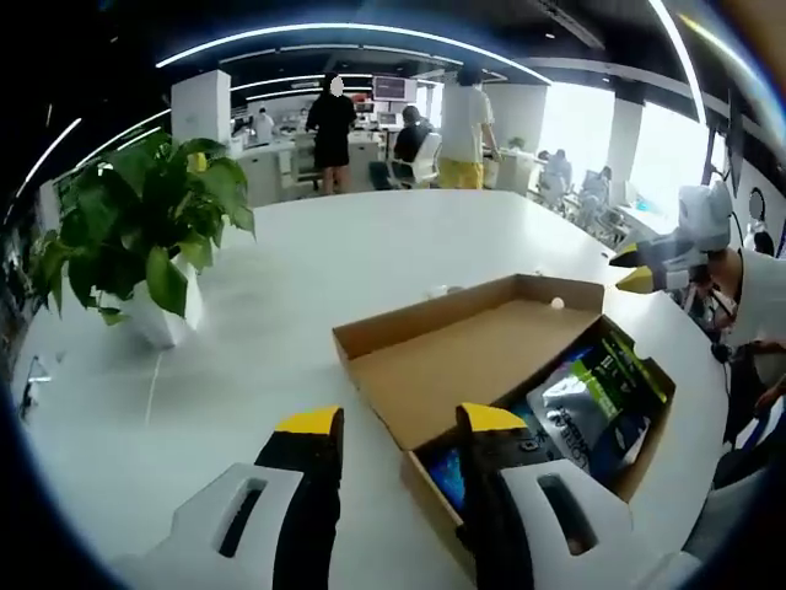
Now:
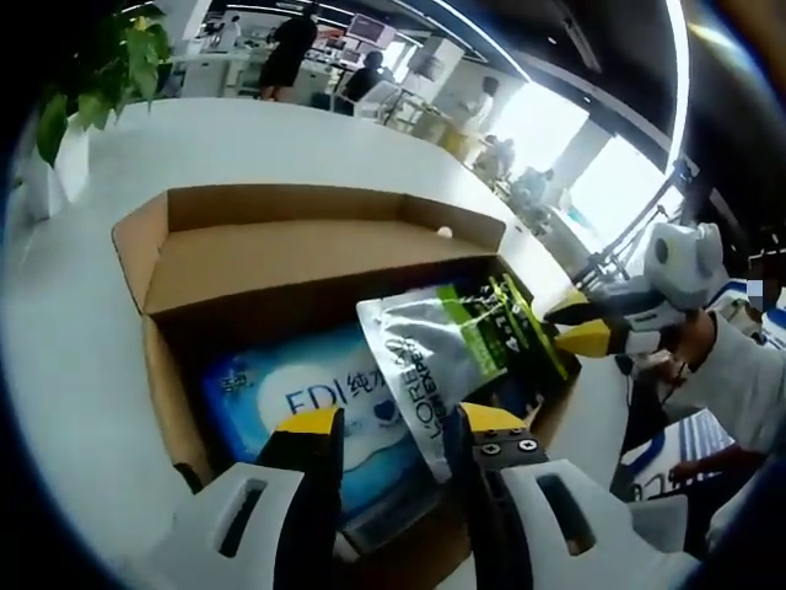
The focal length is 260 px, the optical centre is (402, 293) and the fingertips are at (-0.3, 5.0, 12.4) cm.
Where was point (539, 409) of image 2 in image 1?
[647, 430]
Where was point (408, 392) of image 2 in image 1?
[565, 443]
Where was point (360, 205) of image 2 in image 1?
[485, 298]
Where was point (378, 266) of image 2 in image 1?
[533, 367]
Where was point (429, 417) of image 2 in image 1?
[579, 455]
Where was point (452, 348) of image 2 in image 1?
[587, 405]
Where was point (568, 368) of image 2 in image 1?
[665, 391]
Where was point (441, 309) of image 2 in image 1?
[575, 378]
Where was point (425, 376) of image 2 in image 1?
[574, 430]
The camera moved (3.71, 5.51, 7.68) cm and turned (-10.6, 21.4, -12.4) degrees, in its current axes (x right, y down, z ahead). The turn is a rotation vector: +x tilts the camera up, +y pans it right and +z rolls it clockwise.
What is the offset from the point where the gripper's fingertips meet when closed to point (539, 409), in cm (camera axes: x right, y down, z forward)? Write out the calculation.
Match in image 1: (647, 430)
Lens distortion: too large to triangulate
Depth by eye ~ 17.1 cm
Right of the camera ~ 11.0 cm
Down from the camera ~ 9.3 cm
From the fingertips = (right, down, depth) - fingertips = (11.0, 9.3, 17.1) - (-0.3, 5.0, 12.4) = (11.3, 4.3, 4.7) cm
If I closed now, would that point be between the fingertips? no
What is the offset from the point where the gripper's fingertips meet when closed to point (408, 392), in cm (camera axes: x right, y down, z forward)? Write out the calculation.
Match in image 1: (565, 443)
Lens distortion: too large to triangulate
Depth by eye ~ 13.7 cm
Right of the camera ~ 0.3 cm
Down from the camera ~ 5.5 cm
From the fingertips = (right, down, depth) - fingertips = (0.3, 5.5, 13.7) - (-0.3, 5.0, 12.4) = (0.6, 0.5, 1.3) cm
If I closed now, would that point be between the fingertips? maybe
